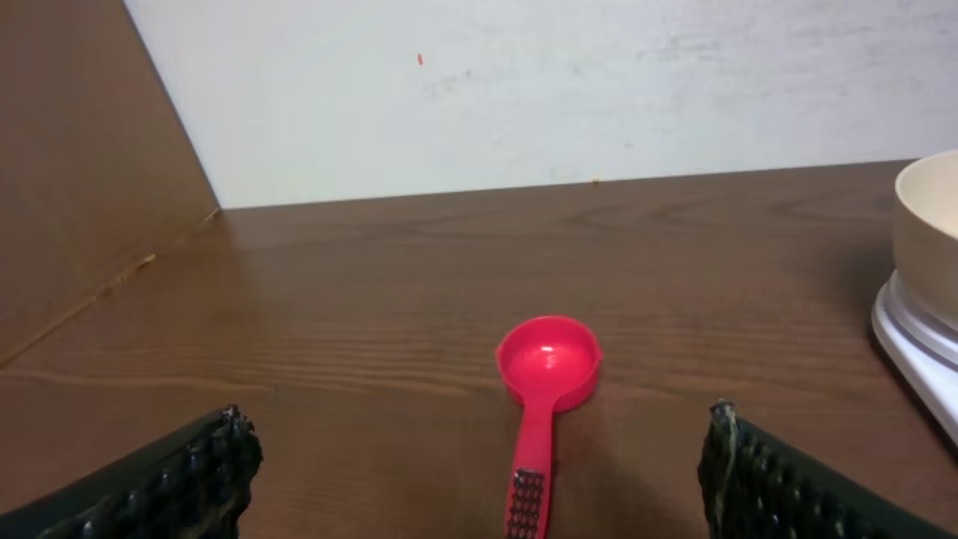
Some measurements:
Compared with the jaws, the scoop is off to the right.
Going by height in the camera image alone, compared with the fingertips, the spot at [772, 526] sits lower.
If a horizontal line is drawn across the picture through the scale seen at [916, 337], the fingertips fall below it.
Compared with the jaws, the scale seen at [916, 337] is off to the right.
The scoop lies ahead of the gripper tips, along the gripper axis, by 20.3 cm.
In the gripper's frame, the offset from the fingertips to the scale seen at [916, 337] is 24.5 cm to the right, 8.2 cm down and 15.7 cm forward.
